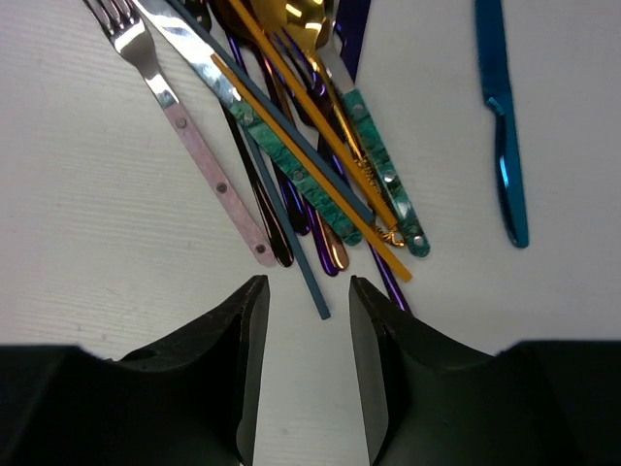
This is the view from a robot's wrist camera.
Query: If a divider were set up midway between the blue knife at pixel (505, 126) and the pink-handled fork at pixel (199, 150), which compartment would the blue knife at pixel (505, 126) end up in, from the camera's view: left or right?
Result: Right.
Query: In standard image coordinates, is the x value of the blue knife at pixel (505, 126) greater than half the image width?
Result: Yes.
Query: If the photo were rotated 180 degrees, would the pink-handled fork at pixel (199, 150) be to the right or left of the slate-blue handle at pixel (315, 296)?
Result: Right.
